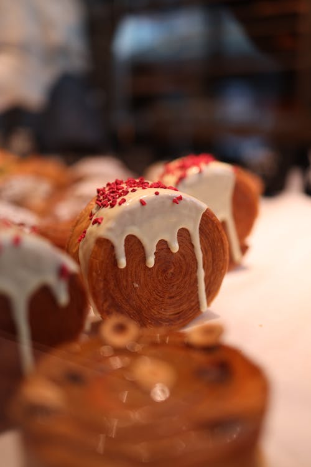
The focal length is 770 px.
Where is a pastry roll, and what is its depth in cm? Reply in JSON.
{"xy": [150, 252], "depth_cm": 45.7}
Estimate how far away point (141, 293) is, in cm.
46.3
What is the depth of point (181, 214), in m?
0.47
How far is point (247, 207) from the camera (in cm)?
61.6
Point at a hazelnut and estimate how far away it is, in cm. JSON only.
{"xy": [119, 331], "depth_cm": 37.7}
